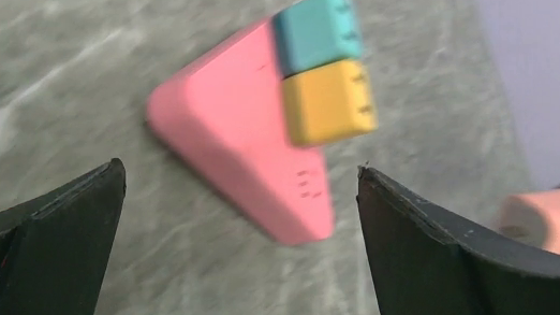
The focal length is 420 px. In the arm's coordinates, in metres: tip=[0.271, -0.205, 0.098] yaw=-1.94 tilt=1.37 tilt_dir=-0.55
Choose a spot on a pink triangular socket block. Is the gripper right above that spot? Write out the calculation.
Pink triangular socket block: pixel (217, 113)
Spot straight below the gripper: (129, 210)
Offset right in the image ≈ 0.014 m
Offset up in the image ≈ 0.041 m
Image right, in the arm's axes = (cos(yaw), sin(yaw)) = (cos(-1.94), sin(-1.94)) = (-0.361, -0.933)
Image up, in the arm's axes = (-sin(yaw), cos(yaw)) = (0.933, -0.361)
Move = offset right × image right + offset up × image up = 0.014 × (-0.361, -0.933) + 0.041 × (0.933, -0.361) = (0.033, -0.028) m
Target = tip + move = (0.271, -0.205) + (0.033, -0.028) = (0.304, -0.233) m
Distance to move = √(0.033² + (-0.028)²) = 0.043 m
Lined up (within 0.02 m)? 0.043 ≥ 0.02, so no
